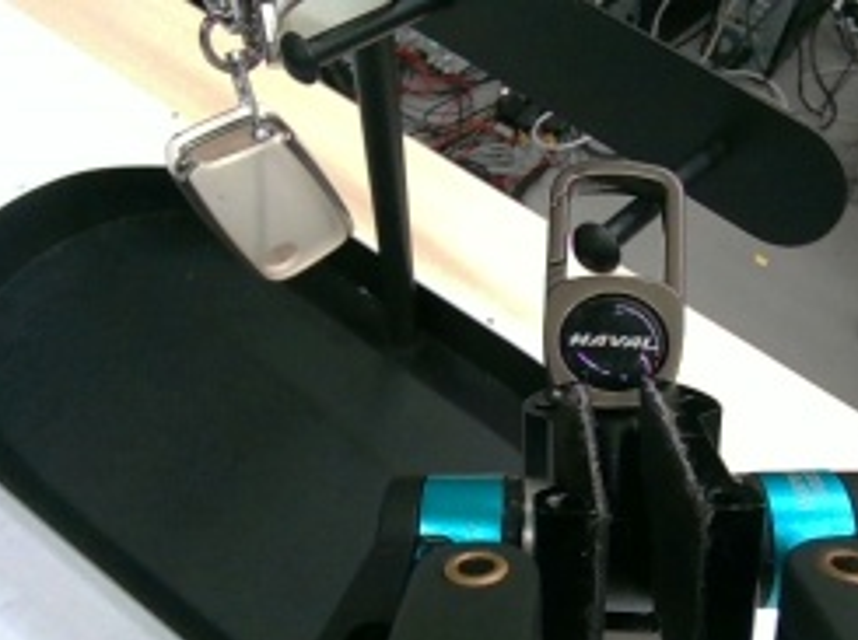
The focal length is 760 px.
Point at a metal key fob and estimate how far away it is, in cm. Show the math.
Location: (243, 169)
Endpoints: (212, 224), (304, 155)
Size in the image = √((304 − 212)² + (224 − 155)²) = 115 px
True size ≈ 3.6 cm
Depth = focal length × true size / size in the image = 760 × 3.6 / 115 = 23.8 cm
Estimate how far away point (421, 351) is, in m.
0.32
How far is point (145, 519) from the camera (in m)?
0.27
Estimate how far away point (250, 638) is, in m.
0.26
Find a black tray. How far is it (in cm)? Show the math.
Location: (187, 403)
Endpoints: (77, 548), (304, 277)
Size in the image = √((304 − 77)² + (548 − 277)²) = 354 px
True size ≈ 14.0 cm
Depth = focal length × true size / size in the image = 760 × 14.0 / 354 = 30.1 cm
